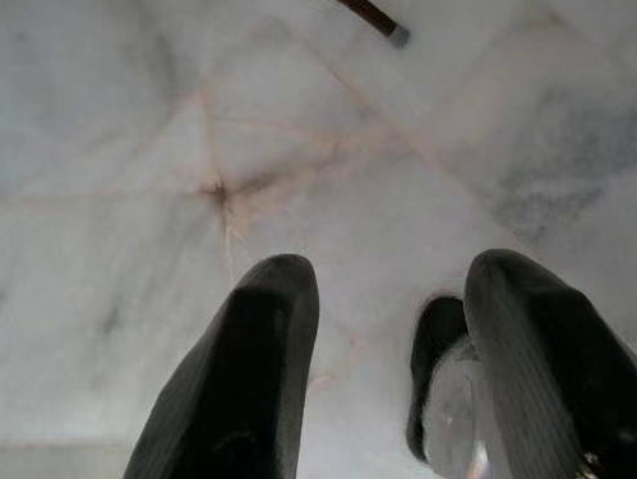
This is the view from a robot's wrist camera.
(1) What's the spatial distance between point column 17, row 402 and the pale marble floor at column 134, row 121 (cm)? Just the number.
Solution: 41.7
(2) Where along the depth axis is point column 17, row 402, counting from the camera (cm)? Just the number.
Solution: 72.5
(3) What's the camera's distance to point column 68, row 323 (cm)? Just the number.
Solution: 72.7
(4) What's the z-distance of the pale marble floor at column 134, row 121 from the camera (cm)? Just the number.
Solution: 76.2
(5) How far from the camera would you say point column 218, row 113 is (cm)? Just the number.
Solution: 73.1
(6) how far apart point column 272, row 142 and point column 218, row 113
Answer in cm. Just the number.
Solution: 9.0
